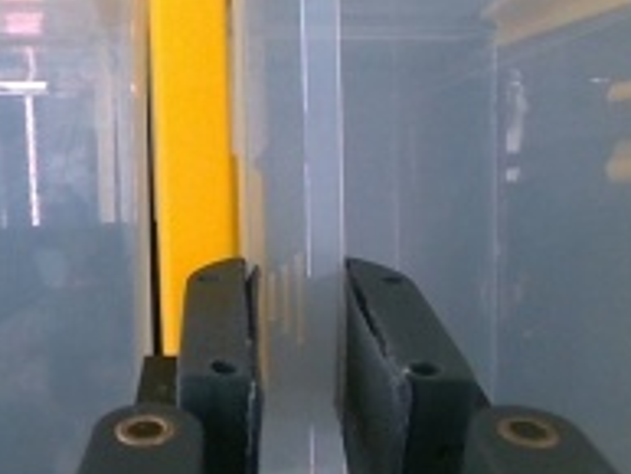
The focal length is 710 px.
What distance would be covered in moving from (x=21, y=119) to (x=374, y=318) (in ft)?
0.443

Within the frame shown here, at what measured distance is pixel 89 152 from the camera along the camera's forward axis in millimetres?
188

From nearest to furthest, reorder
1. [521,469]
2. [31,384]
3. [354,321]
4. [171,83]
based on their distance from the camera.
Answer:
[521,469]
[354,321]
[171,83]
[31,384]

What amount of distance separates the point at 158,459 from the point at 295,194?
0.039 metres

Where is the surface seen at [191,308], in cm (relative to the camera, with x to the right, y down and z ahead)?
(-1.5, 0.9, 8.6)

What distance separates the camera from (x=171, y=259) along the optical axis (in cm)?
9.7

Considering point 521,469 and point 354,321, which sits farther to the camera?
point 354,321

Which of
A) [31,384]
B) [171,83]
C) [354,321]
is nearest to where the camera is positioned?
[354,321]

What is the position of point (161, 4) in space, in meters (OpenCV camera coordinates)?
(-0.024, -0.036, 0.110)

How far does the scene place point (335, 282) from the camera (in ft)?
0.299

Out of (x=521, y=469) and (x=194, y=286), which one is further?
(x=194, y=286)

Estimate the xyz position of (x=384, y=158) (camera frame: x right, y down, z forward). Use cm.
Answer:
(1.6, -1.9, 18.2)

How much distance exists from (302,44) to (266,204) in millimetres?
20

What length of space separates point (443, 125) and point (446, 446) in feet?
0.382

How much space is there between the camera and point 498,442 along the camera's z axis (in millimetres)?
71

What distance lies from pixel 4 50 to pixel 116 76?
30 millimetres

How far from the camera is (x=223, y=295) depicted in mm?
88

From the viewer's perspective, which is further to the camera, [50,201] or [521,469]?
[50,201]

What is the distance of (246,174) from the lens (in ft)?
0.304

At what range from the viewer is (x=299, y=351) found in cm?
9.0

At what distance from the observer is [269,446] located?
0.293 ft

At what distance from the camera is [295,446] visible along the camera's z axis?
89 millimetres

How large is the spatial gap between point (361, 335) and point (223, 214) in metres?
0.028
